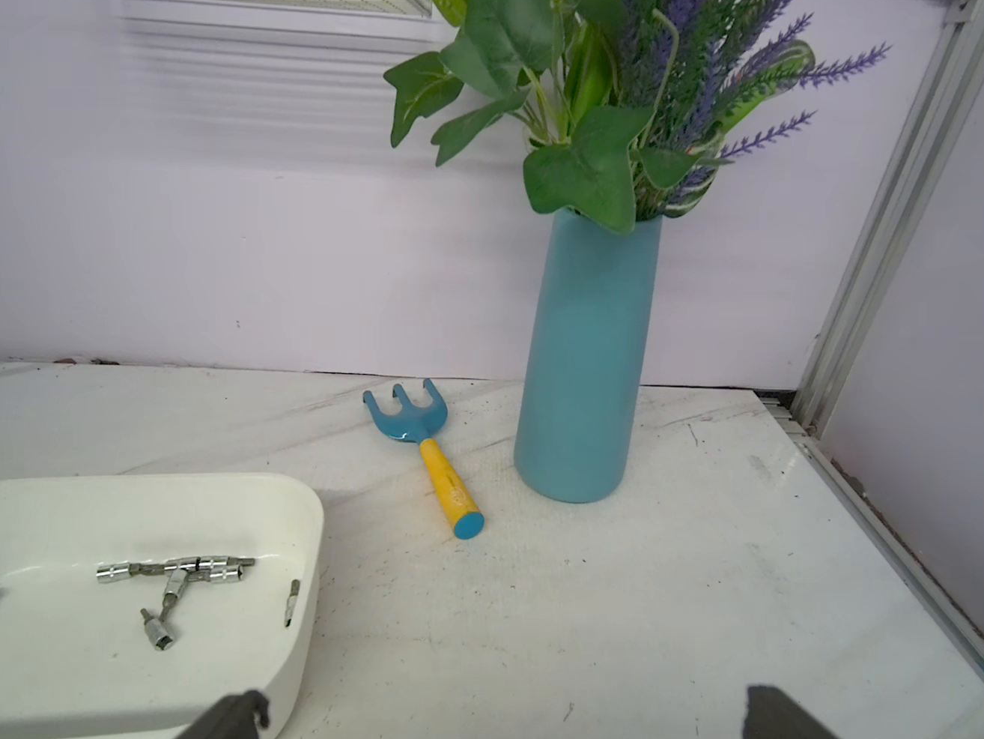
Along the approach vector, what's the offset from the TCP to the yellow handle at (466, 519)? 249 millimetres
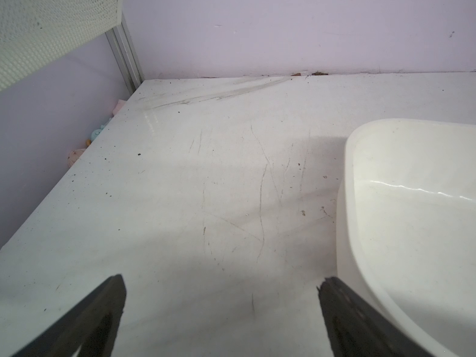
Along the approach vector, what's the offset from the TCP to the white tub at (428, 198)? 102 millimetres
